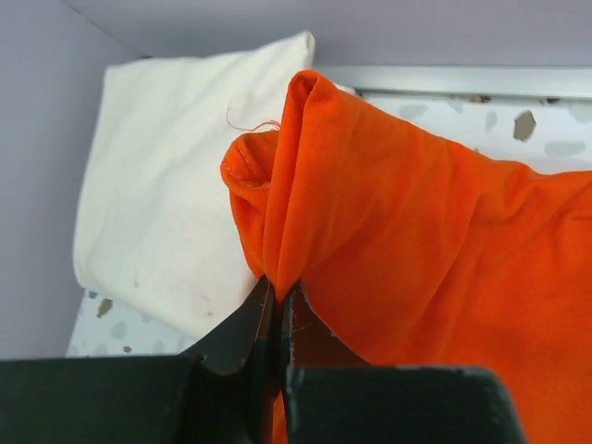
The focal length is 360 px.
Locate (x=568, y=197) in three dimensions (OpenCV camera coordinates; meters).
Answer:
(0.152, -0.016, 0.203)

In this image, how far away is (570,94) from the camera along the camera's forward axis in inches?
8.86

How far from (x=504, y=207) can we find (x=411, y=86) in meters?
0.12

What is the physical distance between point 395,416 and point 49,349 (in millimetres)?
485

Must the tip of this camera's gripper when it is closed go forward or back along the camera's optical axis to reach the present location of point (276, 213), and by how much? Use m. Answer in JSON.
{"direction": "back", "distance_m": 0.025}

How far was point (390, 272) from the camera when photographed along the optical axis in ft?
0.57

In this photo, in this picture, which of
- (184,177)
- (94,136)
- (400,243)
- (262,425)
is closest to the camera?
(262,425)

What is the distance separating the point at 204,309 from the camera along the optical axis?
0.790ft

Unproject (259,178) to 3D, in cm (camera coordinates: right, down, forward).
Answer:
(-1.8, -2.0, 15.4)

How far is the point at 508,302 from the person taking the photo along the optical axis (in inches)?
7.79

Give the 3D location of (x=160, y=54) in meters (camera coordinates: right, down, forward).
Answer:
(-0.155, -0.187, 0.391)

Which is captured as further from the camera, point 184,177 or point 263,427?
point 184,177

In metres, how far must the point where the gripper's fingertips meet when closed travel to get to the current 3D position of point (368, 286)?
0.04

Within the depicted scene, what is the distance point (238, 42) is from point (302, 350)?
1.036ft

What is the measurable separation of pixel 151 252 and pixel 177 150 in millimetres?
86

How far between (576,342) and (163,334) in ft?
1.04

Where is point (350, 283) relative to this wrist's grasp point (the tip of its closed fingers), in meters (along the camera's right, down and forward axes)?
(0.030, 0.002, 0.014)

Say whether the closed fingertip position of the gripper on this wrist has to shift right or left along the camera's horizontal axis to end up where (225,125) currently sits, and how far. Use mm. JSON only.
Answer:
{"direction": "left", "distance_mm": 51}

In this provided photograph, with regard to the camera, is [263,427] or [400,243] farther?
[400,243]

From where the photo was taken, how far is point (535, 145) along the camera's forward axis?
229mm

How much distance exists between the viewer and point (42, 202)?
0.38 metres

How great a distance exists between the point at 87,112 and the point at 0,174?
0.11m

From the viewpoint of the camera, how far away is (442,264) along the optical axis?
19.4cm

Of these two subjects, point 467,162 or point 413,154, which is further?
point 467,162

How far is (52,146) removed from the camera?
377mm

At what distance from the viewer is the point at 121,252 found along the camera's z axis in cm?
31.1

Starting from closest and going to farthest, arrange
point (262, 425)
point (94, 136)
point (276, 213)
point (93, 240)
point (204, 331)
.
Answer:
point (262, 425) < point (276, 213) < point (204, 331) < point (93, 240) < point (94, 136)
